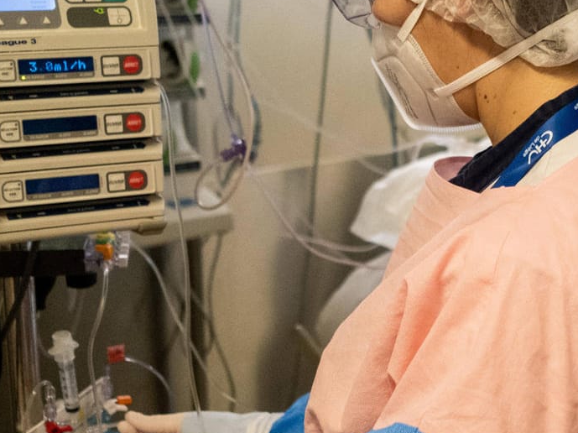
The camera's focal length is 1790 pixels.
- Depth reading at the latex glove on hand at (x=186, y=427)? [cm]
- about 155 cm
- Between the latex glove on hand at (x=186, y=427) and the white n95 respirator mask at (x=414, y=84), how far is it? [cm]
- about 38 cm
